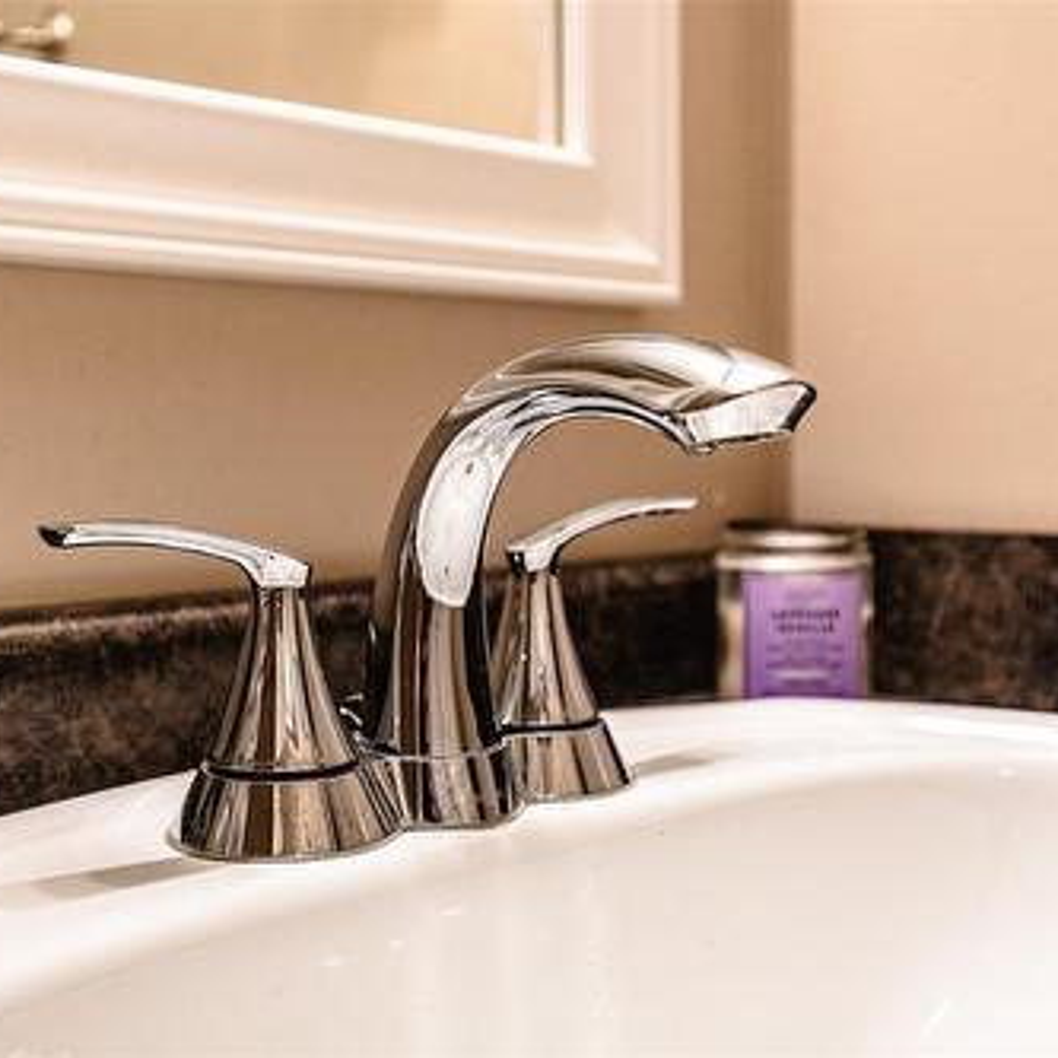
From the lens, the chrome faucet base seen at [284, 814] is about 59.3 centimeters away.
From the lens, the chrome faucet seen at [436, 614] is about 63.0 centimeters away.
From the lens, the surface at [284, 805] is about 59.3 centimeters away.
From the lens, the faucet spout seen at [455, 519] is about 63.0 centimeters away.
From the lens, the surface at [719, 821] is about 67.5 centimeters away.
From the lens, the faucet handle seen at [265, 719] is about 59.8 centimeters away.
